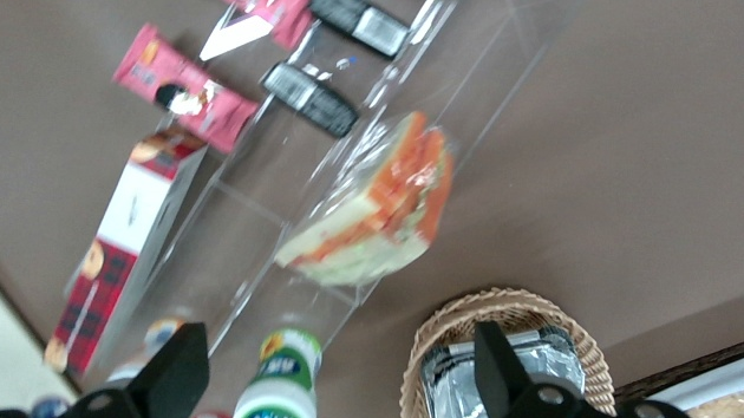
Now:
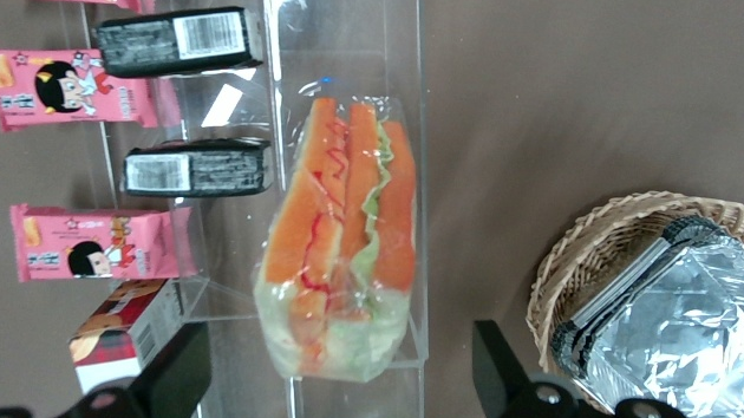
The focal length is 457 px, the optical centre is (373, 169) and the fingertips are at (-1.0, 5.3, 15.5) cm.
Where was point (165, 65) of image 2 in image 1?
[343, 29]
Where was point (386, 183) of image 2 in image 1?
[435, 187]
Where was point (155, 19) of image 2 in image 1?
[358, 0]
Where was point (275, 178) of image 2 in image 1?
[356, 136]
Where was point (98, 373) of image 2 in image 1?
[140, 174]
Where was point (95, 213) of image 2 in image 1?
[198, 70]
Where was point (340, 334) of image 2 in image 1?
[359, 250]
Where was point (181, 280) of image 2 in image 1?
[213, 150]
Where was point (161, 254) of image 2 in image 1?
[222, 126]
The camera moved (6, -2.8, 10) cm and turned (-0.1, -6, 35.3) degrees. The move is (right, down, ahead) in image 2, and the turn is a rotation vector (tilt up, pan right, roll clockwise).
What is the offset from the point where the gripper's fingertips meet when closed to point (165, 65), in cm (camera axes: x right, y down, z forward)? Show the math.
In image 1: (343, 29)
Lens distortion: small
With the camera's turn undone = (343, 29) rotated by (0.1, 6, -35.3) degrees = (313, 58)
Shift in x = 313 - 165 = 148 px
Pixels from centre = 313 - 373 = -60 px
Depth = (focal length × move right - pixels from centre × move ahead) / shift = (457 × 6 - (-60) × 10) / 148 = (2742 - (-600)) / 148 = 3342 / 148 = 22.6 cm
Right of the camera = (x - centre x) × depth / focal length = (165 - 373) × 22.6 / 457 = -10.3 cm
Down from the camera = (y - centre y) × depth / focal length = (65 - 169) × 22.6 / 457 = -5.1 cm
Offset = (right, down, depth) - fingertips = (-10.3, -5.1, 22.6) - (-1.0, 5.3, 15.5) = (-9.3, -10.4, 7.1) cm
Would the fingertips close on that exact spot? no
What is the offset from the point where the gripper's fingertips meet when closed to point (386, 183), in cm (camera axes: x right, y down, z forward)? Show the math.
In image 1: (435, 187)
Lens distortion: small
With the camera's turn undone = (435, 187) rotated by (0.1, 6, -35.3) degrees = (480, 132)
Shift in x = 480 - 386 = 94 px
Pixels from centre = 480 - 373 = 107 px
Depth = (focal length × move right - pixels from centre × move ahead) / shift = (457 × 6 - 107 × 10) / 94 = (2742 - 1070) / 94 = 1672 / 94 = 17.8 cm
Right of the camera = (x - centre x) × depth / focal length = (386 - 373) × 17.8 / 457 = 0.5 cm
Down from the camera = (y - centre y) × depth / focal length = (183 - 169) × 17.8 / 457 = 0.5 cm
Offset = (right, down, depth) - fingertips = (0.5, 0.5, 17.8) - (-1.0, 5.3, 15.5) = (1.5, -4.8, 2.3) cm
Would the fingertips close on that exact spot? no
